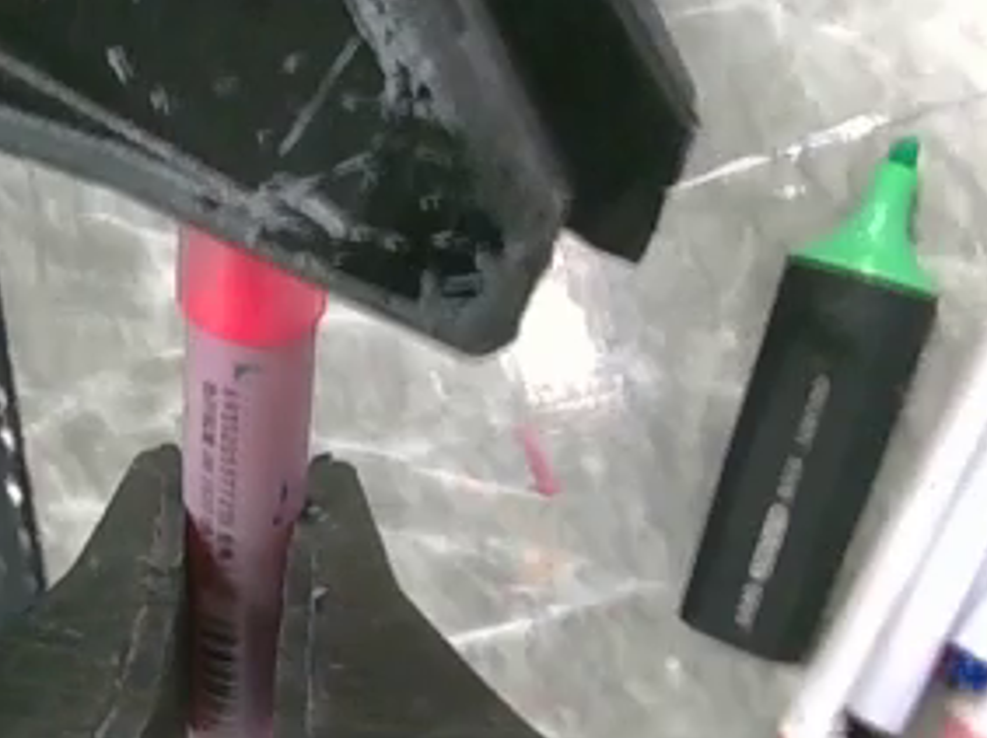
Please check if the green-tipped highlighter seen at (x=852, y=316)'s width goes beyond 1.1 cm. Write 1 for yes and 0 for no. Answer: 1
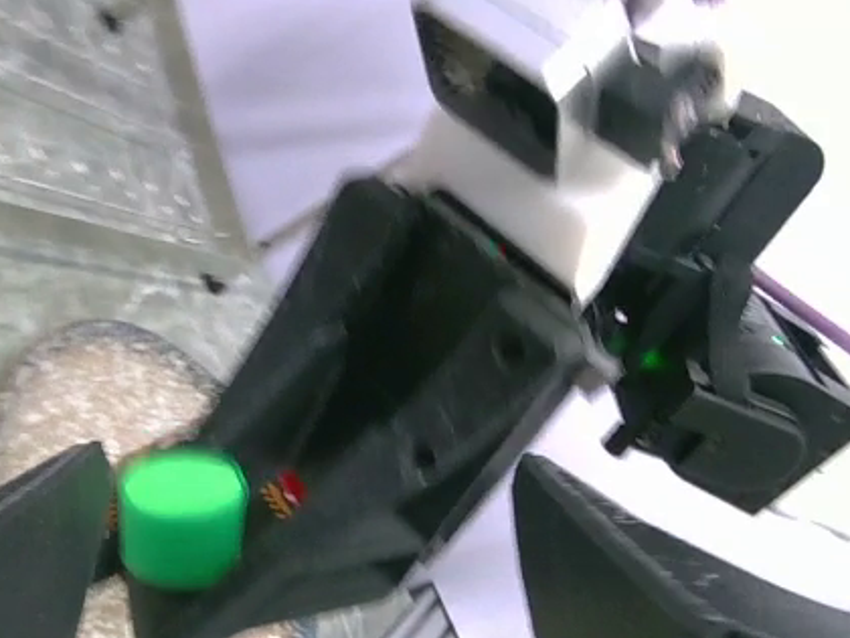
Please check if the green cap seen at (x=185, y=499)'s width goes beyond 1.2 cm. Write 1 for yes and 0 for no. Answer: 1
